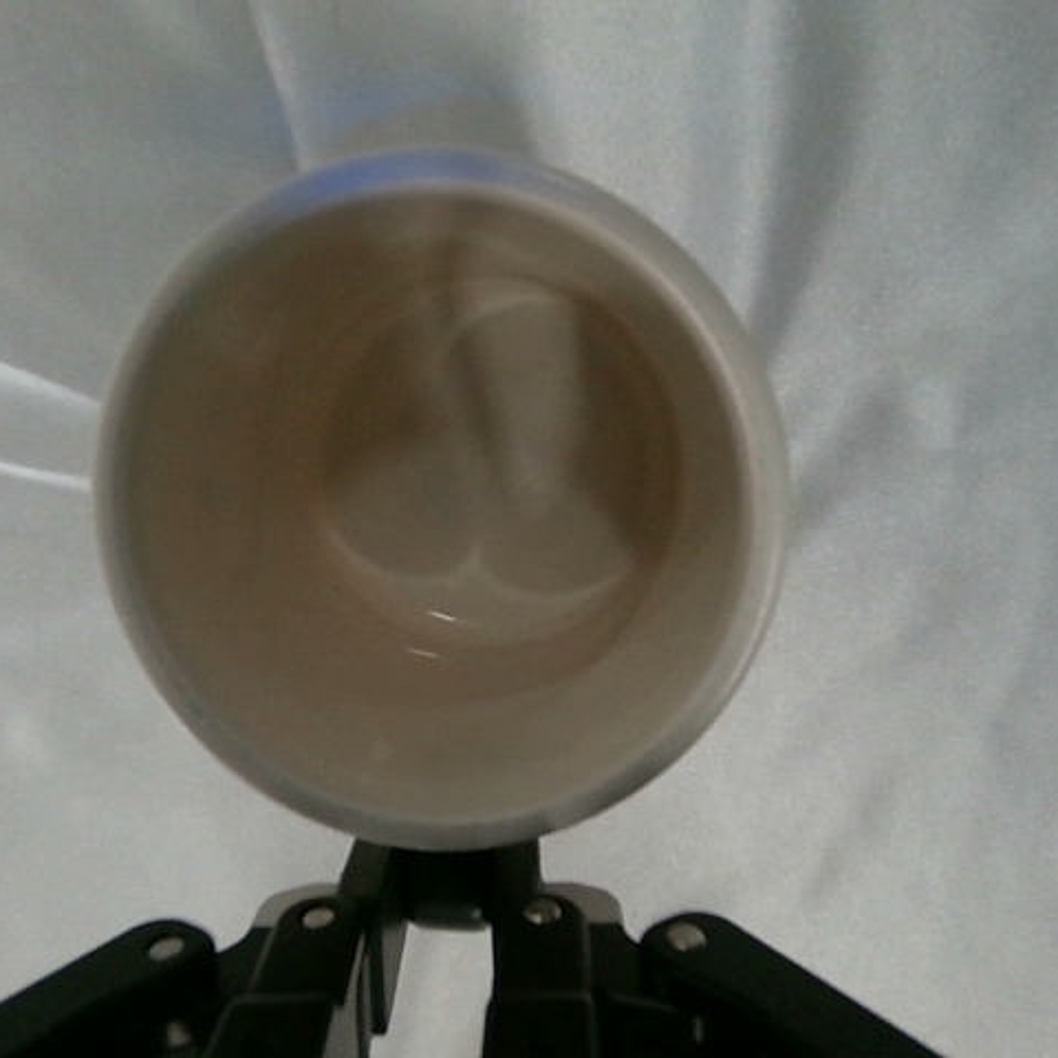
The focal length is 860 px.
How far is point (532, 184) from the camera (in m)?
0.13
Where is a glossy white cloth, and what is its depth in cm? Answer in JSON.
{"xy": [946, 199], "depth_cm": 20.5}
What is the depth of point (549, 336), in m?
0.19
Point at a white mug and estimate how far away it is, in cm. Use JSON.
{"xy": [441, 474], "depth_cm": 19.6}
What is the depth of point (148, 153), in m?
0.21
